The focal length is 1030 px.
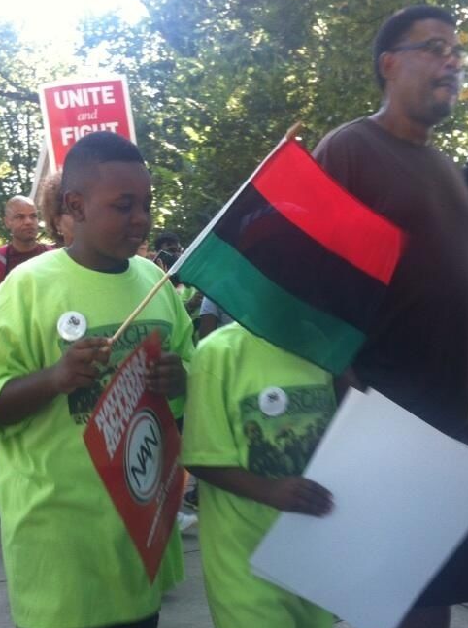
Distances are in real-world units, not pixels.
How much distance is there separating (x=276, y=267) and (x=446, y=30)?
95cm

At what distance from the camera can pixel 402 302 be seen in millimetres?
2746

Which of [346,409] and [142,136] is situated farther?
[142,136]

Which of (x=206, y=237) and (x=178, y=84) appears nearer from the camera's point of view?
(x=206, y=237)

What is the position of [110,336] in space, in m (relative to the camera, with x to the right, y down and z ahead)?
(-0.28, 0.05, 2.34)

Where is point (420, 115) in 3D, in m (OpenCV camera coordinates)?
(0.52, -0.55, 2.87)

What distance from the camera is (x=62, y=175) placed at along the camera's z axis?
8.13ft

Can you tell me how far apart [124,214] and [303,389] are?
0.59m

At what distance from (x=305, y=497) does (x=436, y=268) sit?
800 mm

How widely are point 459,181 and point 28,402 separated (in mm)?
1418

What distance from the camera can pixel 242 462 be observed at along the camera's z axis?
2386mm

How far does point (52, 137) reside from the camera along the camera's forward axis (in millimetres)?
7189

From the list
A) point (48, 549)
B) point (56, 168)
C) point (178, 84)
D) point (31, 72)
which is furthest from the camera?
point (31, 72)

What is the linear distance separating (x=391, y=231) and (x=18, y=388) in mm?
943

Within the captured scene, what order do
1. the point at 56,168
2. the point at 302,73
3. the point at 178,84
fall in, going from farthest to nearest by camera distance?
1. the point at 178,84
2. the point at 302,73
3. the point at 56,168

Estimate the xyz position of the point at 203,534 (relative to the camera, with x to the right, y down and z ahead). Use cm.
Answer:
(-8, 54, 251)

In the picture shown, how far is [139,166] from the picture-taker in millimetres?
2428

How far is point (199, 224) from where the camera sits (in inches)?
533

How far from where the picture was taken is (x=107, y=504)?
7.43 feet

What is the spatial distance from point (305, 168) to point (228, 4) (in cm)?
832

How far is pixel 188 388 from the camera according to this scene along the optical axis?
2.47m

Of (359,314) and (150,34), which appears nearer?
(359,314)

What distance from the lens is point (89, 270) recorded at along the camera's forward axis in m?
2.40
